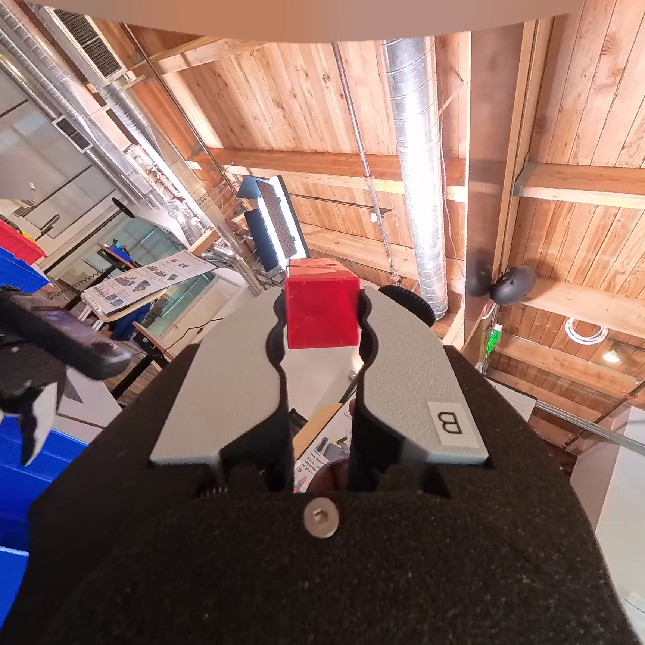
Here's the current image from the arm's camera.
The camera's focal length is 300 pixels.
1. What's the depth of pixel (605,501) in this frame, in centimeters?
339.4 cm
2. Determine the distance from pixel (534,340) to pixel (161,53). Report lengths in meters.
5.675 m
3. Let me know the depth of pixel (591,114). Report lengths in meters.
1.791 m
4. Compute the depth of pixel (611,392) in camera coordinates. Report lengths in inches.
132.0 in
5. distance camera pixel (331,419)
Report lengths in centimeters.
59.7 cm
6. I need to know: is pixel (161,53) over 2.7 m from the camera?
Yep
